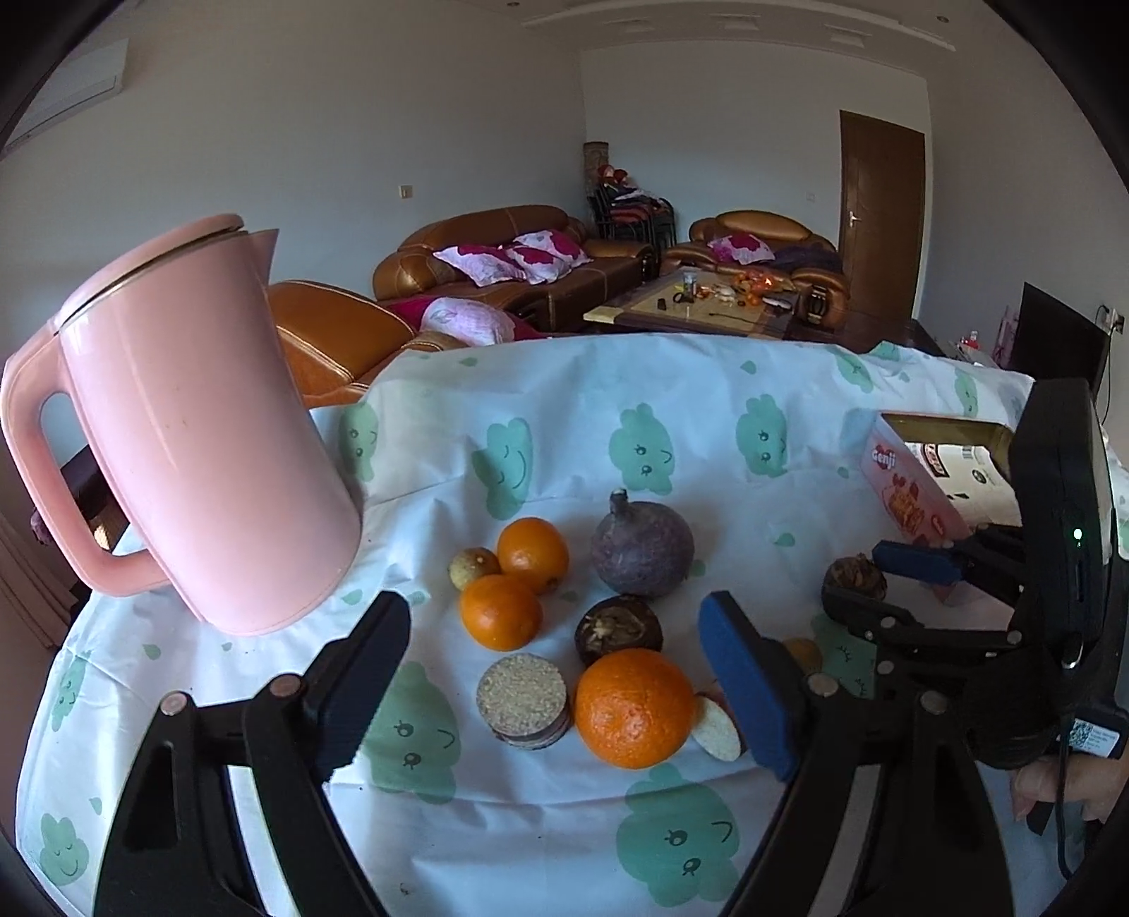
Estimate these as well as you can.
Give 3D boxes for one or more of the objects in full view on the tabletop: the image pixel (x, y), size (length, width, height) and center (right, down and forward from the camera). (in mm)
1. orange fruit: [634, 708]; [41, 39, 40]; [26, 96, 138] mm
2. purple round vegetable: [643, 549]; [46, 31, 45]; [36, 51, 198] mm

